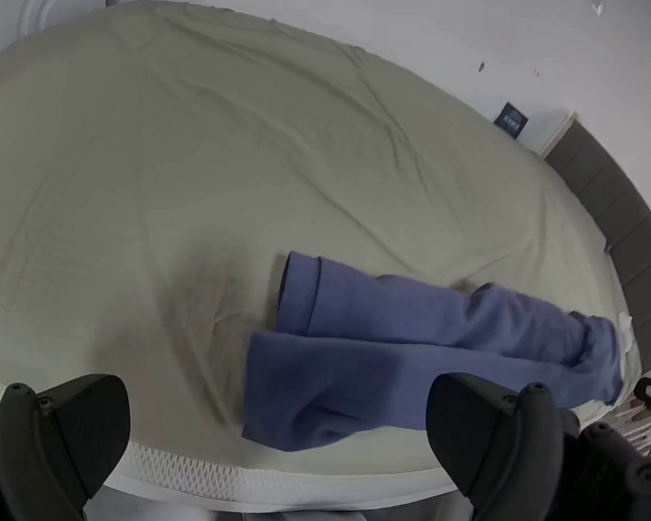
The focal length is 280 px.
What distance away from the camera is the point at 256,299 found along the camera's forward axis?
185 millimetres

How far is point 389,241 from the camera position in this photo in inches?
10.57

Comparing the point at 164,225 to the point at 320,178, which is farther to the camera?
the point at 320,178

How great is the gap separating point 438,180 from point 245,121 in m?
0.286

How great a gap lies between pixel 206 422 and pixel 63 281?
5.32 inches

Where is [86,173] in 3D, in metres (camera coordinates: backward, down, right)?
(-0.173, -0.077, -0.209)

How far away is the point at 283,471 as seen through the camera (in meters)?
0.137

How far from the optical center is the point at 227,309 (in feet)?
0.567

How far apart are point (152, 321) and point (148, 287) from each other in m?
0.025

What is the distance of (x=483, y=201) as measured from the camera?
1.389ft

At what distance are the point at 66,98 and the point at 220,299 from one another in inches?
13.48

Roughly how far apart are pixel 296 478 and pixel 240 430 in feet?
0.156

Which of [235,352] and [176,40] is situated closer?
[235,352]

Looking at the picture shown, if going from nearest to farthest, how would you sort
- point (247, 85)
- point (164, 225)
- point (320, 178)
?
point (164, 225) → point (320, 178) → point (247, 85)

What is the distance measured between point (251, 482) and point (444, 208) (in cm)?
36.0

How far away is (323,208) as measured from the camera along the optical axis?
256 mm

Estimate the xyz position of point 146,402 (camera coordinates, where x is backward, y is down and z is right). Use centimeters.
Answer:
(-12.3, 8.5, -9.9)

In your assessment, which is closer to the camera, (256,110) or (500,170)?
(256,110)

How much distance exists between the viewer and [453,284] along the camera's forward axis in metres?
0.277

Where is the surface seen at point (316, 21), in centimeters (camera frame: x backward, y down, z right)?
(-79.3, -90.1, 0.8)

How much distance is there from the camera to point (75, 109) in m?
0.198

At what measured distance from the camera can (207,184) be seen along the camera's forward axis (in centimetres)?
21.8

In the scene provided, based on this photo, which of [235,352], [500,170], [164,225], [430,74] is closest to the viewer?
[235,352]
